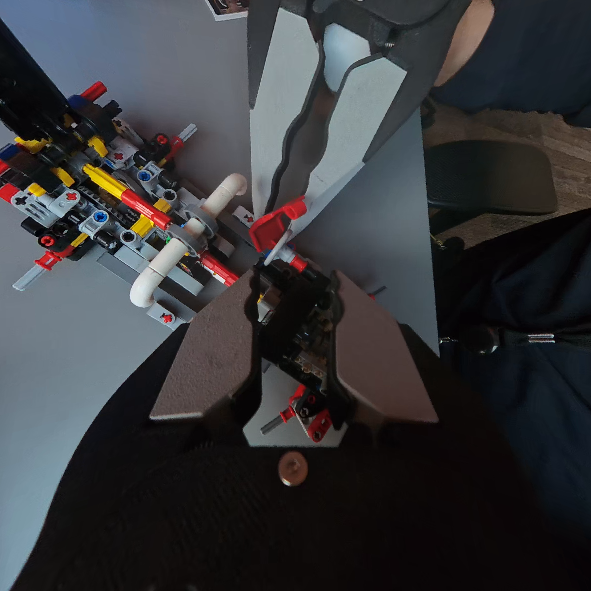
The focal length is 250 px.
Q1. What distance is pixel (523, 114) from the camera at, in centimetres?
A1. Looks like 148.0 centimetres.

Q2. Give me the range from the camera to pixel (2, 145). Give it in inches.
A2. Looks like 5.6 inches.

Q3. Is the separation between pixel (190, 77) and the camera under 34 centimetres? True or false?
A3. true

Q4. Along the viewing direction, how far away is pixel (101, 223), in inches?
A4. Around 5.0 inches.

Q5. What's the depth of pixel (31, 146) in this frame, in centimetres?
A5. Approximately 10.9 centimetres.

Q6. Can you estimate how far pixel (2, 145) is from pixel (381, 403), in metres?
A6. I'd say 0.236 metres.

